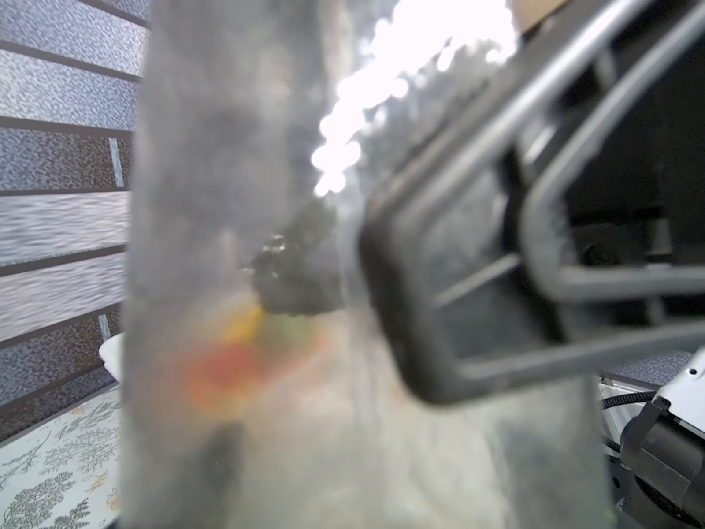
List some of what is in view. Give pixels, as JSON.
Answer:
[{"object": "bottle", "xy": [258, 413]}]

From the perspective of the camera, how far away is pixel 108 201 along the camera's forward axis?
0.509 metres

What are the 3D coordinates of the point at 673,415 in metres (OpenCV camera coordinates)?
(0.295, 0.129, 0.258)

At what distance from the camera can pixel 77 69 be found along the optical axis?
17.83 inches

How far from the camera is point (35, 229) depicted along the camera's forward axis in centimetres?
43.9

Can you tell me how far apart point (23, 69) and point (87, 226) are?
7.86 inches

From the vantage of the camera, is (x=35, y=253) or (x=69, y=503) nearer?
(x=69, y=503)

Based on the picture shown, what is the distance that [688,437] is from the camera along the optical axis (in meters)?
0.246

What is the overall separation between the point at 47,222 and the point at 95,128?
0.152m

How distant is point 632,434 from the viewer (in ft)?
0.902

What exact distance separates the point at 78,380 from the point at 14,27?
471mm

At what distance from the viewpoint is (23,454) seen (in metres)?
0.394

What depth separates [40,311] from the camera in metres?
0.454

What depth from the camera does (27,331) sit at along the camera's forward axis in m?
0.445

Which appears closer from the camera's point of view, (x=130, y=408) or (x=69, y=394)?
(x=130, y=408)

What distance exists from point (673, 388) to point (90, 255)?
773mm

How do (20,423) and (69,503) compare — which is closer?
(69,503)

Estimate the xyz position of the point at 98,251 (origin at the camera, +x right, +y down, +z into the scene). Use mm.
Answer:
(-416, -20, 508)
